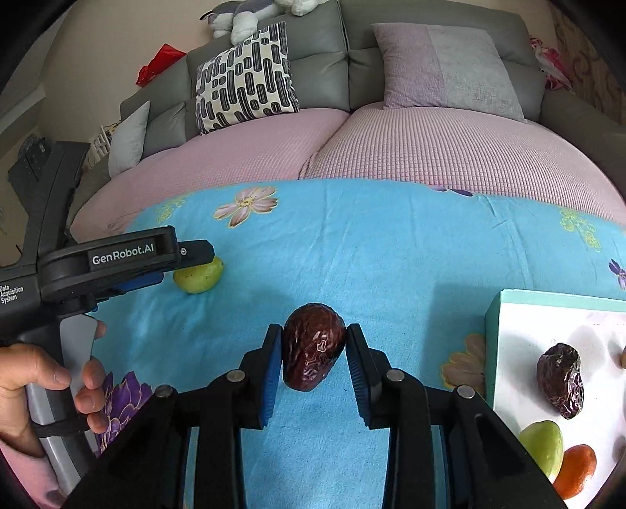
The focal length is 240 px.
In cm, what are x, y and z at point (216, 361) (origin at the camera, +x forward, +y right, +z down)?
(16.5, -7.4, 7.1)

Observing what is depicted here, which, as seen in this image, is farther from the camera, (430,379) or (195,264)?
(195,264)

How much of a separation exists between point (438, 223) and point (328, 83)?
0.742m

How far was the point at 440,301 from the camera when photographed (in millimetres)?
157

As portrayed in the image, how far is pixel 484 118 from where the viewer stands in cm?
35.9

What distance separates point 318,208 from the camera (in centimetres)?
25.2

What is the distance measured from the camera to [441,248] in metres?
0.185

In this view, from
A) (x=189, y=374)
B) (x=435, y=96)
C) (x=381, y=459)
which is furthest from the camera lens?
(x=435, y=96)

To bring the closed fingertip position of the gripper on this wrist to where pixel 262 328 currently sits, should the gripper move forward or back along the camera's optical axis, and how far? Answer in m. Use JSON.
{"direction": "forward", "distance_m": 0.047}

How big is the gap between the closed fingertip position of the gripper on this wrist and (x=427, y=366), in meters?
0.077

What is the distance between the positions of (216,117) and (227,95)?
8.7 centimetres

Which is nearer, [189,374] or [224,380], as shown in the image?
[224,380]

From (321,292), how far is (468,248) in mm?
136

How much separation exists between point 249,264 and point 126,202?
2.213 ft

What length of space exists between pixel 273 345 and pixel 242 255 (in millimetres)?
149

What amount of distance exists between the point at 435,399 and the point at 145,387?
217 mm

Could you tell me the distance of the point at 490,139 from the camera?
29.5 cm

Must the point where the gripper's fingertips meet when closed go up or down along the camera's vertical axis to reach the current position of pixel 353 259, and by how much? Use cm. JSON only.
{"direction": "up", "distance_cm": 4.5}

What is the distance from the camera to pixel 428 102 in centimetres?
44.2

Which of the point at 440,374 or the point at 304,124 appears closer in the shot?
the point at 440,374

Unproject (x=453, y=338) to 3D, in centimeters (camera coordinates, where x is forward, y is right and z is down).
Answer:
(13.7, 9.6, 4.7)

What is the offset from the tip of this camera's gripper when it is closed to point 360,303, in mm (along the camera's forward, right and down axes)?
(42, 35, -11)

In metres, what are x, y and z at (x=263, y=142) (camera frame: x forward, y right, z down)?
(0.473, -0.107, -0.281)

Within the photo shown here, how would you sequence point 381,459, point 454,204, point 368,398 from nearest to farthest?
1. point 368,398
2. point 381,459
3. point 454,204

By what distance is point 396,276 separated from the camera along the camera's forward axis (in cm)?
17.9

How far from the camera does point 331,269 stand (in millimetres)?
198

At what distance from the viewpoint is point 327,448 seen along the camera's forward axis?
0.365 feet
